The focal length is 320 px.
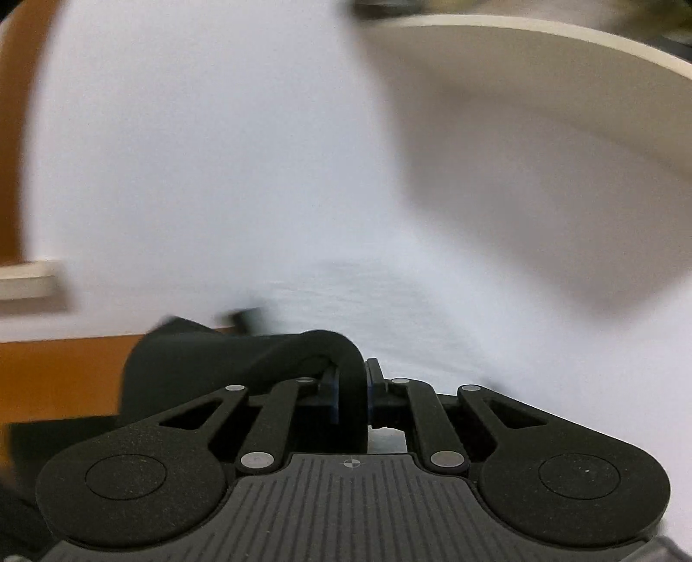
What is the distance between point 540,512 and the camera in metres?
0.04

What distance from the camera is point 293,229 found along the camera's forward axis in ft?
1.35

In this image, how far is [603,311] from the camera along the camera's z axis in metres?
0.34

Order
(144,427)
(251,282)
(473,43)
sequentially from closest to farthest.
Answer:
1. (144,427)
2. (473,43)
3. (251,282)

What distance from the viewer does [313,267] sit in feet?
1.52

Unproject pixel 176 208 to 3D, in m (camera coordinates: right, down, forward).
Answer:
(-0.186, -0.092, 0.285)

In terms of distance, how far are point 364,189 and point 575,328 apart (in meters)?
0.37

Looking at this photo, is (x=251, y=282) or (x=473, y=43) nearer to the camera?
(x=473, y=43)

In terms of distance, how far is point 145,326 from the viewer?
315 mm

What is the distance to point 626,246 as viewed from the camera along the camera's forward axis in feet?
0.99

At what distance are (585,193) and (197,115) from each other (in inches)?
18.46

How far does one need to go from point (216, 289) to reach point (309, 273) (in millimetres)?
143

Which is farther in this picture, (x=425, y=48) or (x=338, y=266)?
(x=338, y=266)

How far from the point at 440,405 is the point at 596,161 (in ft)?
1.40

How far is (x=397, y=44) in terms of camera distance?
0.33 meters

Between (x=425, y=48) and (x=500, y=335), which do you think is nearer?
(x=425, y=48)

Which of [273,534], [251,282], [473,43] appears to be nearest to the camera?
[273,534]

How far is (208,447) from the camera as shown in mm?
60

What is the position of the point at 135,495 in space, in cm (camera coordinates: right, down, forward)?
(-4.1, 3.7, 4.0)

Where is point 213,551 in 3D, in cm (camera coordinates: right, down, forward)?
(-2.2, 3.8, 3.3)

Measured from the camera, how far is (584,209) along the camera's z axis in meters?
0.34

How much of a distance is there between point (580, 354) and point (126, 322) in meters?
0.58

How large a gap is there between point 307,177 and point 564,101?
1.138 feet
